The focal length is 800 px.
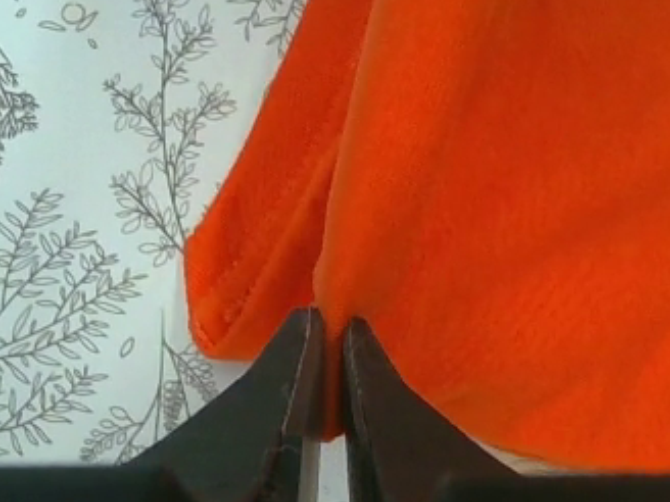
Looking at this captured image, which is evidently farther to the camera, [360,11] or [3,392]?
[3,392]

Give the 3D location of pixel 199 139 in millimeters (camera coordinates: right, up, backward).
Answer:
(-36, 30, -214)

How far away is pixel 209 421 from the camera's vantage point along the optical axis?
93 mm

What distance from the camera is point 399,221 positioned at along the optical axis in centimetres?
15.2

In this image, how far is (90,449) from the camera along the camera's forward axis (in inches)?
8.29

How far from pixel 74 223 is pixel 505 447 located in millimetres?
123

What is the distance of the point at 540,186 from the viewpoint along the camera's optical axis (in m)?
0.18

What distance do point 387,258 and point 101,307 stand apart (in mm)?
94

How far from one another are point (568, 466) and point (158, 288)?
4.39 inches

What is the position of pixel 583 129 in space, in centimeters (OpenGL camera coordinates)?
(5.6, 2.7, -18.0)

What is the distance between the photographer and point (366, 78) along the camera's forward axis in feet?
0.51

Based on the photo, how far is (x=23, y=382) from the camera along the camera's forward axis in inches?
8.28

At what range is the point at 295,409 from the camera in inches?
4.03

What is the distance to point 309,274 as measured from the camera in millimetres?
184

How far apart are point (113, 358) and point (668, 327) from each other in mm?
137

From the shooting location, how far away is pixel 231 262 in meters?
0.20

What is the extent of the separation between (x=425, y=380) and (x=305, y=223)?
0.146ft

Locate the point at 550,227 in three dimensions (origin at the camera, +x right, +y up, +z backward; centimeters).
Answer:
(4.8, 0.5, -17.8)

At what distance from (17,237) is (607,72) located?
6.05 inches

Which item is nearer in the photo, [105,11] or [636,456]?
[636,456]

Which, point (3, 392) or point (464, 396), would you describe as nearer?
point (464, 396)
